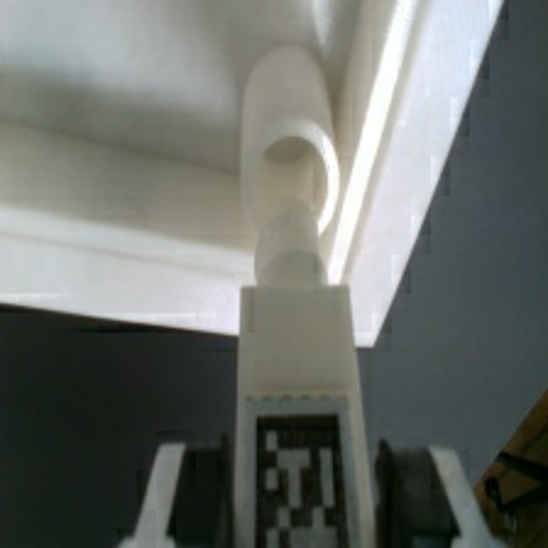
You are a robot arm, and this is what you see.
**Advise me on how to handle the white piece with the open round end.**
Grip it gently and keep it steady.

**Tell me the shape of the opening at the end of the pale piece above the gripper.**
The opening is round.

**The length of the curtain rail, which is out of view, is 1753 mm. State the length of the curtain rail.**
The curtain rail is 1753 mm long.

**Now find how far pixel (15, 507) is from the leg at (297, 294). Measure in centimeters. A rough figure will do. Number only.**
28

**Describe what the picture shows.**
A gripper with a black-and-white patterned marker is in front of a pale piece with a round opening, next to a large white object with raised edges on a dark grey surface.

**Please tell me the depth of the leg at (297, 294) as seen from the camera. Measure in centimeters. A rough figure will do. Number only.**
9

